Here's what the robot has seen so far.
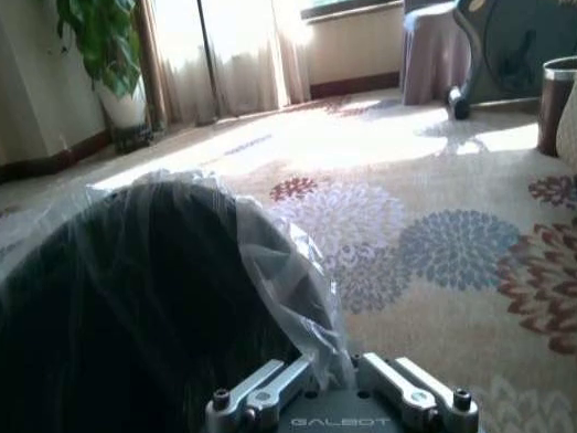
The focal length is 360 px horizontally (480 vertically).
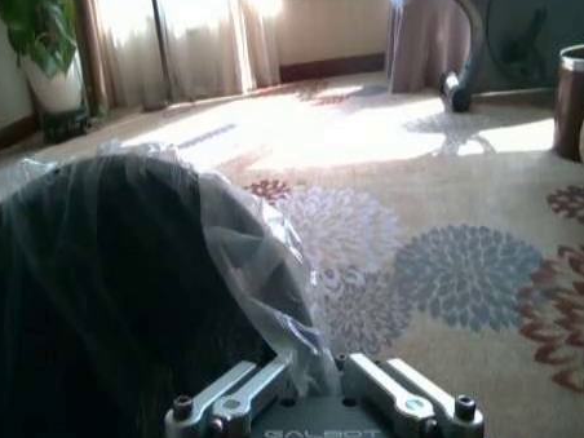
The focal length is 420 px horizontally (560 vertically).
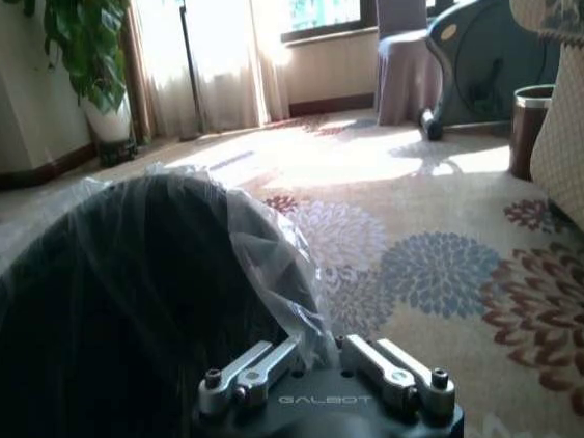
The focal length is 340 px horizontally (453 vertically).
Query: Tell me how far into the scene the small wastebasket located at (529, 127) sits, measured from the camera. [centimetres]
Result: 134 centimeters.
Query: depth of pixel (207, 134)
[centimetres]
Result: 301 centimeters.
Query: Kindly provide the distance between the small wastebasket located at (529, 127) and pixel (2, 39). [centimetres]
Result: 305 centimeters.
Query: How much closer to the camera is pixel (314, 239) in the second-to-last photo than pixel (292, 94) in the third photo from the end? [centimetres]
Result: 181 centimeters.
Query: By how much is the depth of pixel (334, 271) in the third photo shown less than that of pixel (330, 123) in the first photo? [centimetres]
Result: 130 centimeters.
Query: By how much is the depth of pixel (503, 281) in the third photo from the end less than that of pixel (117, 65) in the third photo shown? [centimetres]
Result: 159 centimeters.
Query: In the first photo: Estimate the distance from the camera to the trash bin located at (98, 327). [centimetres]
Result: 20 centimeters.
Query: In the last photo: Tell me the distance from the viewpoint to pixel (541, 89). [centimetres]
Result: 142 centimeters.
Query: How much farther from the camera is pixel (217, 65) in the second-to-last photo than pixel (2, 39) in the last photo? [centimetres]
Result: 72 centimeters.
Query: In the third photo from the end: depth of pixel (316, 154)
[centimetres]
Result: 195 centimeters.
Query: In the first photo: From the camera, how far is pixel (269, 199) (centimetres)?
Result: 157 centimeters.
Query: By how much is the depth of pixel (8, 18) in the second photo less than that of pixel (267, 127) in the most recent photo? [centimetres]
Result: 67 centimeters.
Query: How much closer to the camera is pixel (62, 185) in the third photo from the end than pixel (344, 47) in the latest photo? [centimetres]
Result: 46 centimeters.
